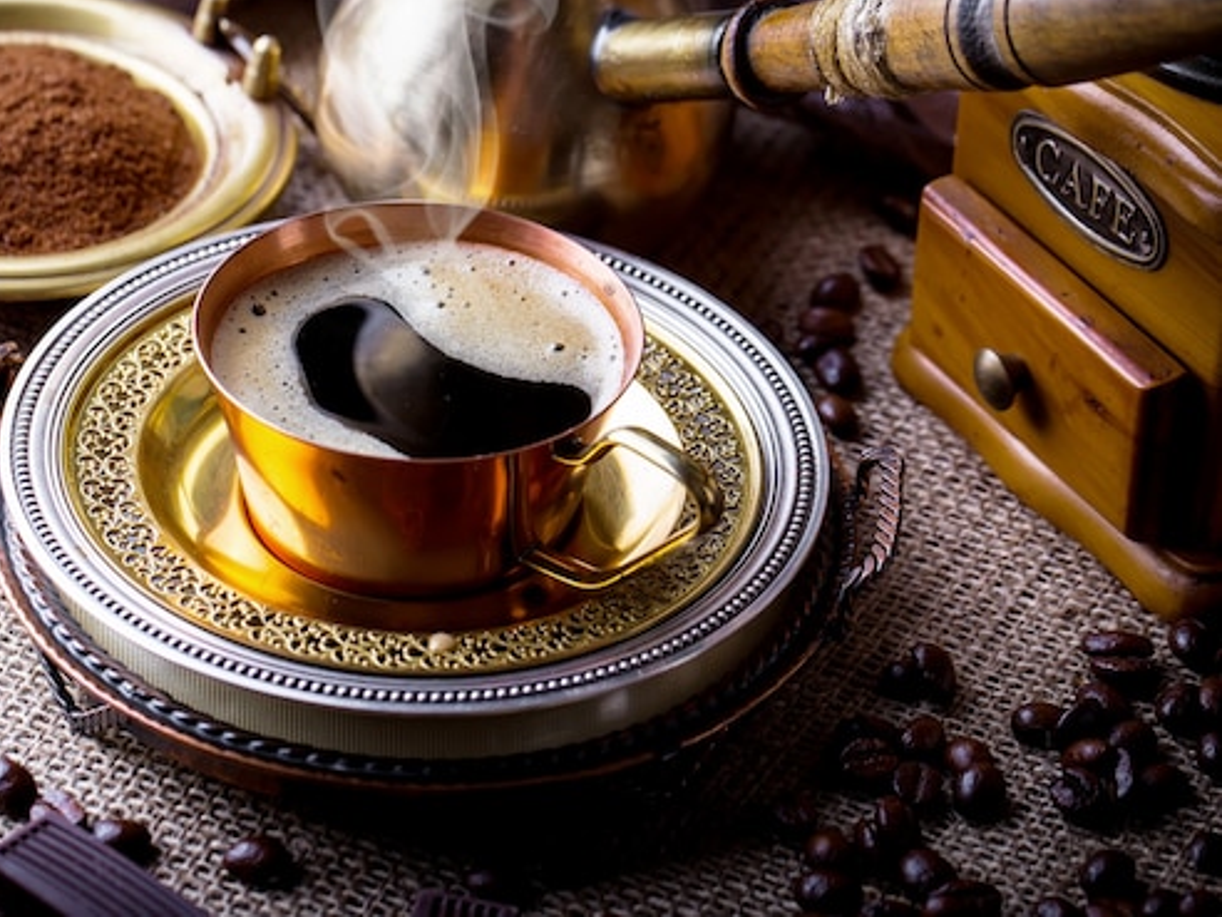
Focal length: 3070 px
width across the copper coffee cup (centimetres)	6.9
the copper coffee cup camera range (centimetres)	50.7
